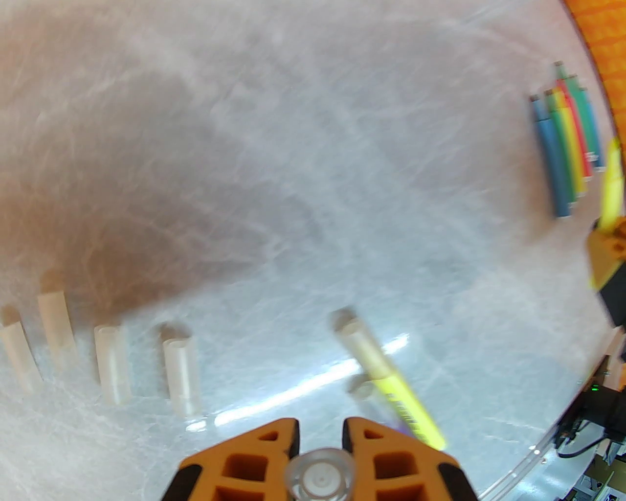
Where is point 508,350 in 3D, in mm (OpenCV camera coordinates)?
(165, 72, 231)

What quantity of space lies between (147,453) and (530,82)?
0.422m

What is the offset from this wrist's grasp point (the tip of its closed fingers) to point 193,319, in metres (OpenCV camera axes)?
(-0.050, -0.020, 0.054)

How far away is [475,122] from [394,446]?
0.215 meters

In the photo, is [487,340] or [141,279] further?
[487,340]

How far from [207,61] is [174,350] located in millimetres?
142

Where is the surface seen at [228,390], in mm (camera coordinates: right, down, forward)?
(-42, 64, 154)

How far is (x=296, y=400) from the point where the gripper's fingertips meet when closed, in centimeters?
8.1

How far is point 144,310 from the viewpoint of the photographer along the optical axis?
0.137 meters

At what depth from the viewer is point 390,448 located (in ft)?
0.226

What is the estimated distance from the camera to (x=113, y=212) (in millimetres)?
128

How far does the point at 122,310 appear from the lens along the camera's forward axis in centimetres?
13.3

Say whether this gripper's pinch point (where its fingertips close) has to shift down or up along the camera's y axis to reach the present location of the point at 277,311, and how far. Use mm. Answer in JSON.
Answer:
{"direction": "up", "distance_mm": 22}

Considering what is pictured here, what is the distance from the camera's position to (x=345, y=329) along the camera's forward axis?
0.172 m

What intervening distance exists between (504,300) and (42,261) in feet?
0.984

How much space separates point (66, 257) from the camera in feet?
0.395

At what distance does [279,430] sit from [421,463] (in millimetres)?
38

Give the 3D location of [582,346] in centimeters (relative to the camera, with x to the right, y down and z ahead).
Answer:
(36.1, 11.0, 30.6)

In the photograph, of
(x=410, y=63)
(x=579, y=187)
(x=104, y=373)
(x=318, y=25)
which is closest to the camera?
(x=104, y=373)

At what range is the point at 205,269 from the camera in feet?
0.477

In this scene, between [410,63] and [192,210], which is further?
[410,63]

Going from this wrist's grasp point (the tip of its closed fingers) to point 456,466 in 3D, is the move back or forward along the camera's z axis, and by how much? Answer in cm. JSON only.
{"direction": "back", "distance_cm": 3.3}

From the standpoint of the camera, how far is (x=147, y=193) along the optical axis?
13.3 cm

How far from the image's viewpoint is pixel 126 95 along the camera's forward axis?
122mm

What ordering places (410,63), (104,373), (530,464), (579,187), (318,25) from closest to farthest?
(104,373)
(318,25)
(410,63)
(579,187)
(530,464)

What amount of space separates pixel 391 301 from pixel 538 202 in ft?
0.576
